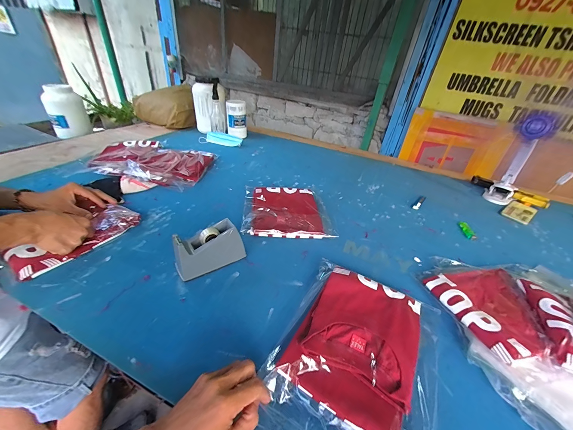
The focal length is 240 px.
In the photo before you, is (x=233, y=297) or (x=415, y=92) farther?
(x=415, y=92)

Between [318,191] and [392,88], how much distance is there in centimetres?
85.1

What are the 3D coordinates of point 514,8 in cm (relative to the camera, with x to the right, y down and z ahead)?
(88.2, -80.0, 93.2)

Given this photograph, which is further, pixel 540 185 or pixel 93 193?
pixel 540 185

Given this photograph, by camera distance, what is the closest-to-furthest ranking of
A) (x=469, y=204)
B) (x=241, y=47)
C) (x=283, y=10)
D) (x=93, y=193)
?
(x=93, y=193) < (x=469, y=204) < (x=283, y=10) < (x=241, y=47)

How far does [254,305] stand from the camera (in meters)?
0.459

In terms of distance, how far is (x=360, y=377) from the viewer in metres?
0.353

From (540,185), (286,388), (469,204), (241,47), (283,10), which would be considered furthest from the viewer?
(241,47)

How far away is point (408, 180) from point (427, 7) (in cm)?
78.1

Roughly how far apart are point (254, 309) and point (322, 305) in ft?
0.418

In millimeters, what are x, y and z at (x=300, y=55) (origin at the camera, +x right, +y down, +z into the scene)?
(84, -931, 1407)

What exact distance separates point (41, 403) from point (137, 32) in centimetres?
233.1

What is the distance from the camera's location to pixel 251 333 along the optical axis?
415mm

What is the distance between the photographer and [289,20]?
1.336 meters

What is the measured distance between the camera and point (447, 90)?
1.121 metres

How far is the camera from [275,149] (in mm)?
1160

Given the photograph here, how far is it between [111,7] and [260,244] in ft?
7.581

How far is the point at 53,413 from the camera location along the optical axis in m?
0.618

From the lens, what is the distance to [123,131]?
1.220m

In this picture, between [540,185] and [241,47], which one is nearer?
[540,185]

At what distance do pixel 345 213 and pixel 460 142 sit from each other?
0.854 metres

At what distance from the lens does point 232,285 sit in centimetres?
49.0

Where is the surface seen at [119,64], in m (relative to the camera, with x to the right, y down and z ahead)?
(-1.313, -1.181, 1.892)
